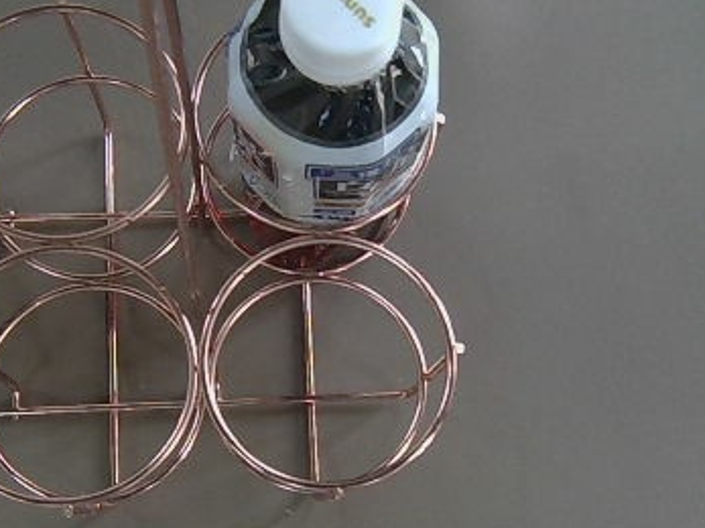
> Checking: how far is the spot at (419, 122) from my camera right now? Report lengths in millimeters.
The depth is 272 millimeters.
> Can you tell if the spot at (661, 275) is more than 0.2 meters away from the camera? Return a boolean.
True
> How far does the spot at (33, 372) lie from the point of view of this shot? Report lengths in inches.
About 16.3 inches.
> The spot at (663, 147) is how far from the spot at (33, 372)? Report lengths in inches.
It comes to 12.5 inches.
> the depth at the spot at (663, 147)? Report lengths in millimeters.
It's 473 millimeters away.
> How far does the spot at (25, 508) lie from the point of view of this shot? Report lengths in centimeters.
Looks like 39.7 centimeters.
